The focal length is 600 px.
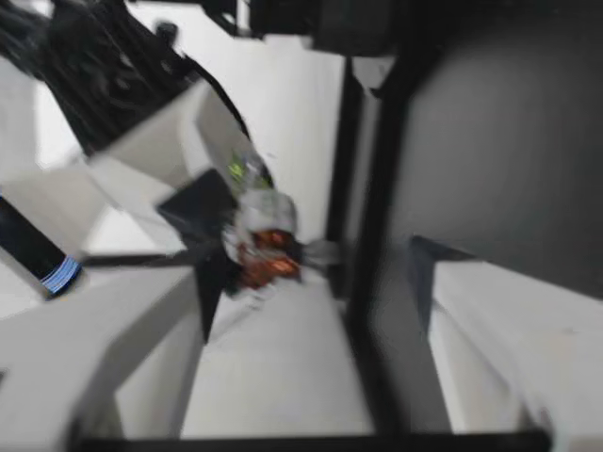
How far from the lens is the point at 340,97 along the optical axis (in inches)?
31.74

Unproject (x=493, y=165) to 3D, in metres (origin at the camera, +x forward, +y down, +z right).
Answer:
(0.436, -0.042, 0.126)

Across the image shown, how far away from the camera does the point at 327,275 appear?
35.55 inches

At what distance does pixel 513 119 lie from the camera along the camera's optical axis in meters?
0.407

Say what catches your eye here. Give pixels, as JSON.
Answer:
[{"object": "candy", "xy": [262, 238]}]

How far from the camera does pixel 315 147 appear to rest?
962mm

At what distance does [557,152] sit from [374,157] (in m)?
0.319

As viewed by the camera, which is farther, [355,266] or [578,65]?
[355,266]

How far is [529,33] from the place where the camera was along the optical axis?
38.4 cm

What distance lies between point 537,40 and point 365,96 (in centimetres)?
38.5

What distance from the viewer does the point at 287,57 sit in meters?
0.901

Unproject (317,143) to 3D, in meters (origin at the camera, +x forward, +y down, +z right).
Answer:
(0.960, -0.127, -0.003)

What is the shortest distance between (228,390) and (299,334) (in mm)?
133

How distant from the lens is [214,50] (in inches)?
34.35

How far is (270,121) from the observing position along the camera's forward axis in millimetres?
929

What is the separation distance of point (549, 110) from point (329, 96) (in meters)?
0.597

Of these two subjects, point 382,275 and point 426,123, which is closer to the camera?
point 426,123

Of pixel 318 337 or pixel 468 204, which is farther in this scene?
pixel 318 337
